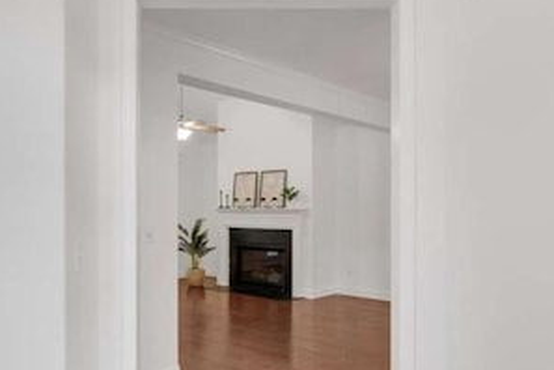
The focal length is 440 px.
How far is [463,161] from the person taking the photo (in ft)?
6.67

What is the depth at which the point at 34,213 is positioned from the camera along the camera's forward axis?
4.39ft

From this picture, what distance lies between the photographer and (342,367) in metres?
3.83

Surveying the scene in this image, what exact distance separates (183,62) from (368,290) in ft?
16.2

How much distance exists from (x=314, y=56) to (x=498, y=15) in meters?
2.73

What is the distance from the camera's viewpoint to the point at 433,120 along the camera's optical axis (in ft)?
7.14

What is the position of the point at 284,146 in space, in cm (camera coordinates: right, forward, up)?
(1, 708, 58)

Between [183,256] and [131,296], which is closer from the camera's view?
[131,296]

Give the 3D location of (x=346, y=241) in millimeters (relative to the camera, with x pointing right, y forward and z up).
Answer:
(984, 7280, -936)

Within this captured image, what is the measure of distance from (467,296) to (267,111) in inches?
222

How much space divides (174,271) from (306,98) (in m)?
2.65

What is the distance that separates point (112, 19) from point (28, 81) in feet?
2.30

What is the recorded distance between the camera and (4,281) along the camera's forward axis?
4.14 ft

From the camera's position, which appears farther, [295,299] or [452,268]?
[295,299]

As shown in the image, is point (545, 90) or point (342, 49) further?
point (342, 49)

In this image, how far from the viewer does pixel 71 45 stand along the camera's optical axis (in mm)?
1522

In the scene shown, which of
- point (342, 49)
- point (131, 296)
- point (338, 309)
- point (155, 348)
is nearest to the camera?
point (131, 296)

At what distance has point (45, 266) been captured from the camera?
4.44ft

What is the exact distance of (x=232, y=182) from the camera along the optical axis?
7605mm

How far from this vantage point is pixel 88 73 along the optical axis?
173 cm

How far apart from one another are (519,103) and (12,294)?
1848 millimetres

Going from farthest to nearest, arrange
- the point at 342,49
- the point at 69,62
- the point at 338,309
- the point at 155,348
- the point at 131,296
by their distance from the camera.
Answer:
the point at 338,309 → the point at 342,49 → the point at 155,348 → the point at 131,296 → the point at 69,62

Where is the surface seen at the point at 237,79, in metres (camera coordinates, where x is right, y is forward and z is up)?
(-0.42, 4.08, 0.96)
